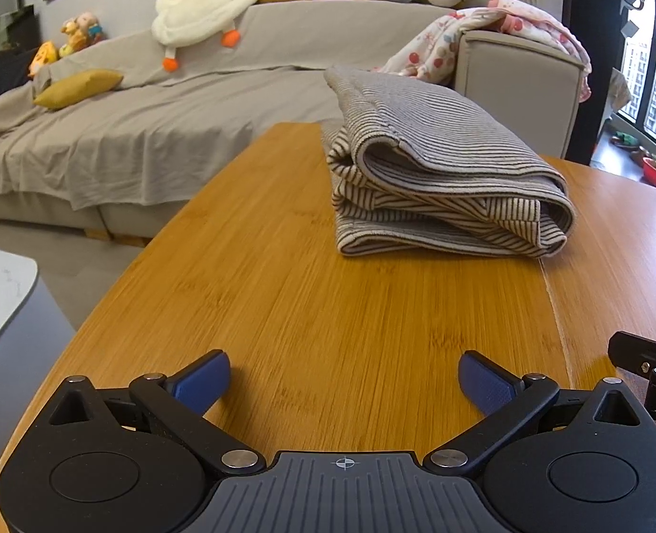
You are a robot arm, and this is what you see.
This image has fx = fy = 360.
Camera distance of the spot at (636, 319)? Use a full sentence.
Looking through the camera, the spot at (636, 319) is about 157 mm away.
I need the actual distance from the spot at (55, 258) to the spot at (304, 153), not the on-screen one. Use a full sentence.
The 3D distance between the spot at (55, 258) and the spot at (304, 153) comes to 1193 mm.
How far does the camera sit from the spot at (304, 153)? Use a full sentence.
The depth of the spot at (304, 153) is 326 mm.
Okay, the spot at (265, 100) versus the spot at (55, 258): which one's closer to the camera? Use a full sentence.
Looking at the spot at (265, 100) and the spot at (55, 258), what sits nearer the lens is the spot at (265, 100).
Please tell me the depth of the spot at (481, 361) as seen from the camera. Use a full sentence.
The estimated depth of the spot at (481, 361) from the camera is 115 mm.
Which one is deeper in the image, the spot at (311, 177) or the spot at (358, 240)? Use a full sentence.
Of the spot at (358, 240) and the spot at (311, 177), the more distant from the viewpoint is the spot at (311, 177).
